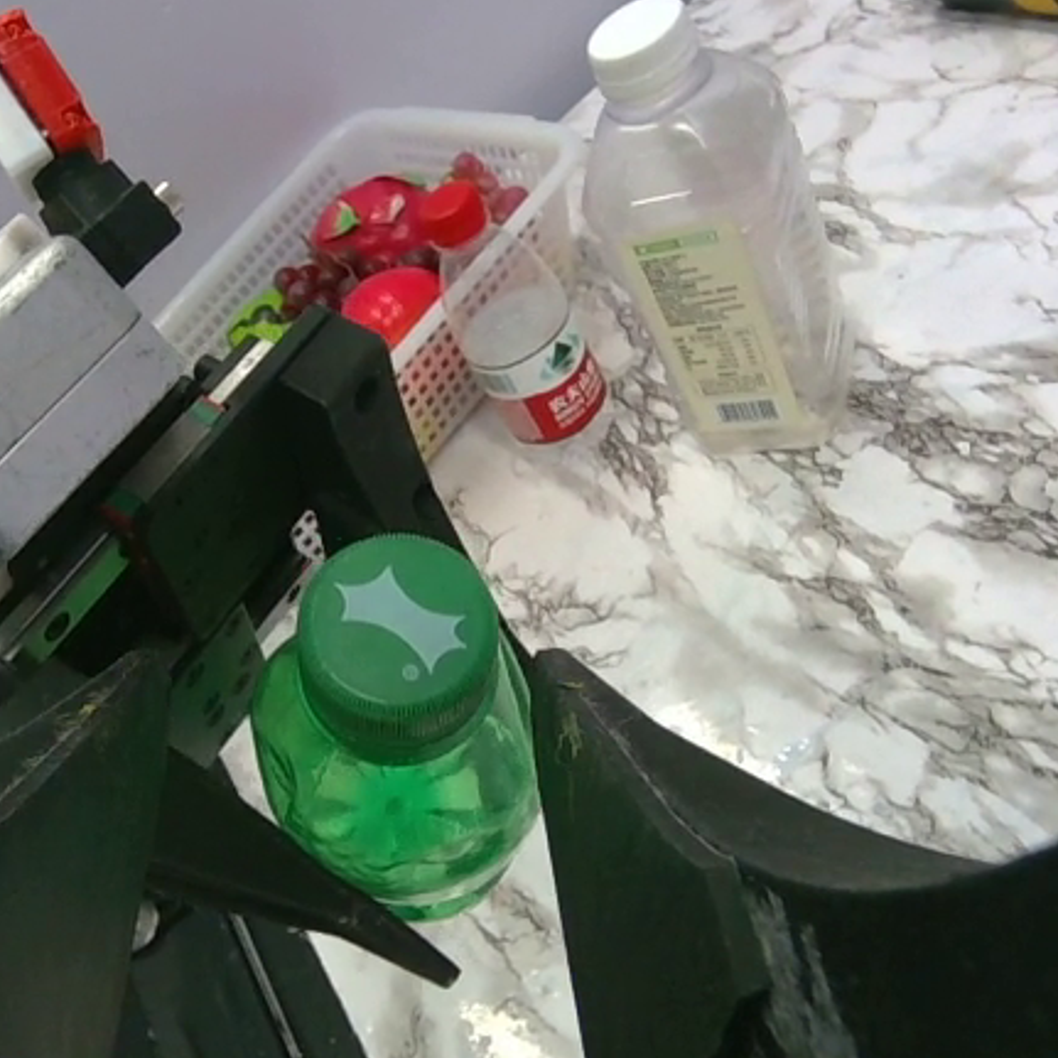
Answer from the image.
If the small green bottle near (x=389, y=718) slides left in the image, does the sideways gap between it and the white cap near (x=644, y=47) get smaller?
no
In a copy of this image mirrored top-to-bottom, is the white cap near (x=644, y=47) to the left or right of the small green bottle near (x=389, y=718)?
right
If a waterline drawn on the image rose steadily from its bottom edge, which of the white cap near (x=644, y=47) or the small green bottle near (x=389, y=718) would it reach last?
the white cap
